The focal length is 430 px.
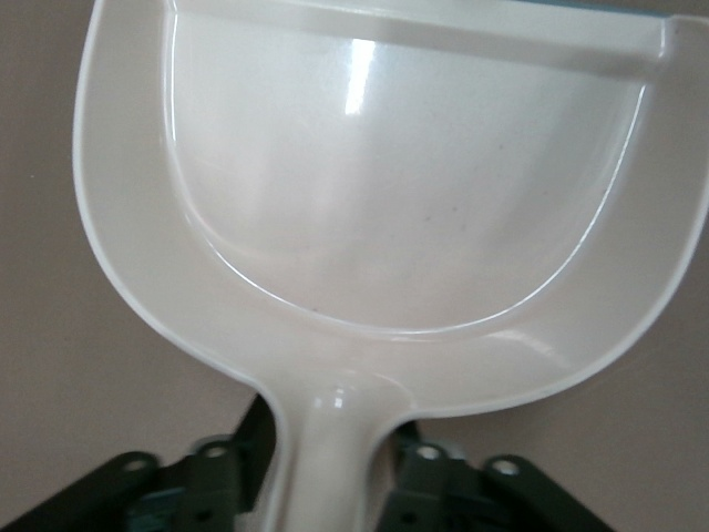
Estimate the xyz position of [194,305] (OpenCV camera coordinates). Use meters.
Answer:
(-0.066, 0.014, 0.172)

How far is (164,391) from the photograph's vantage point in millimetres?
201

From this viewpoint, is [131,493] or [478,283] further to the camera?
[478,283]

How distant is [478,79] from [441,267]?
0.083 metres

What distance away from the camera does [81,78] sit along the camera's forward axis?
7.10 inches

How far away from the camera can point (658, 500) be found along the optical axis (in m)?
0.189

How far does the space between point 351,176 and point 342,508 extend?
0.129 m

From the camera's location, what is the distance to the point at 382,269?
0.191 m

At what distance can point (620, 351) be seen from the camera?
18.2 centimetres

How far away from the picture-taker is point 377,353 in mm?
175

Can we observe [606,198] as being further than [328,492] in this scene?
Yes

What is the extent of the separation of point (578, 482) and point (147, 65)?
0.882ft

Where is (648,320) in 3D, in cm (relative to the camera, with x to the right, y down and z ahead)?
(12.4, 2.1, 18.1)

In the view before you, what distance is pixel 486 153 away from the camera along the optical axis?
0.186m

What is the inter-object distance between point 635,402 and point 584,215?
86 millimetres

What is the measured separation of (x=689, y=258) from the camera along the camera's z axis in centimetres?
18.0

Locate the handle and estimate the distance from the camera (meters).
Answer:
(334, 444), 0.138 meters
